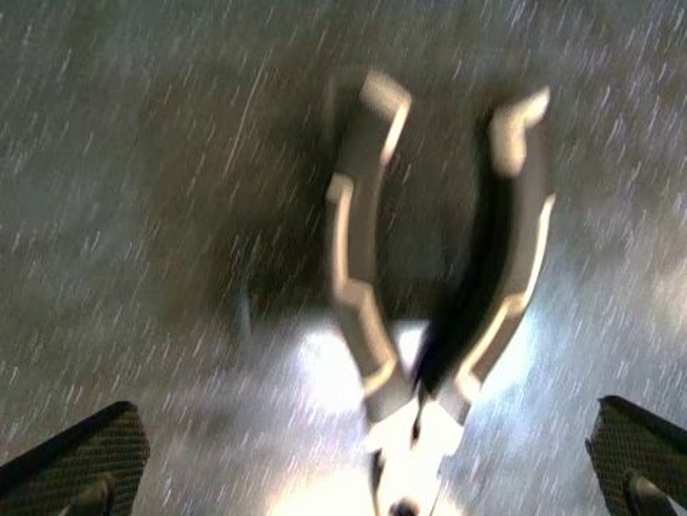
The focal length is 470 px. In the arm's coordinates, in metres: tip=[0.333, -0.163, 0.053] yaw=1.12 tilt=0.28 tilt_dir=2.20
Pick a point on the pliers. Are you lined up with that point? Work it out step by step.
Pliers: pixel (418, 402)
Where the gripper would land: (350, 373)
Gap right in the picture ~ 0.020 m
Gap up in the picture ~ -0.014 m
Picture right, in the arm's axes = (cos(yaw), sin(yaw)) = (cos(1.12), sin(1.12)) = (0.436, 0.900)
Picture up, in the arm's axes = (-sin(yaw), cos(yaw)) = (-0.900, 0.436)
Move = gap right * picture right + gap up * picture up = 0.020 * (0.436, 0.900) + (-0.014) * (-0.900, 0.436) = (0.021, 0.012) m
New position = tip + move = (0.333, -0.163) + (0.021, 0.012) = (0.354, -0.151) m
Distance to move = sqrt(0.021**2 + 0.012**2) = 0.024 m
Lined up (within 0.02 m)? 0.024 >= 0.02, so no
